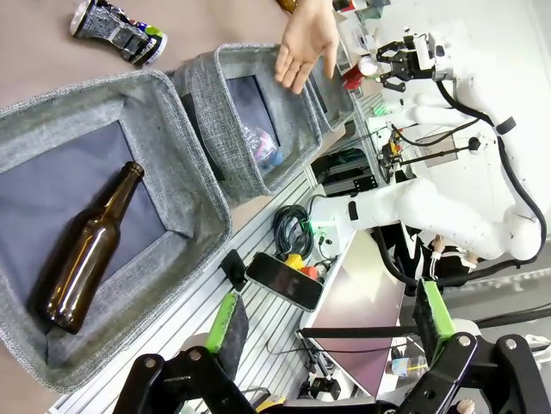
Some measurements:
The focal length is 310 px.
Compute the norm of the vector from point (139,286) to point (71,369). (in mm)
roughly 138 mm
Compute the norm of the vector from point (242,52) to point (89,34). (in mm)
roughly 241 mm
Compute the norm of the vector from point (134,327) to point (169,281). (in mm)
roughly 88 mm
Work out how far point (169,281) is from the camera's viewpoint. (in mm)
roughly 335 mm
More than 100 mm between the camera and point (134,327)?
yes
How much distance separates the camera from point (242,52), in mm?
roughly 452 mm
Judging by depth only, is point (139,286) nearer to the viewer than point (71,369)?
no
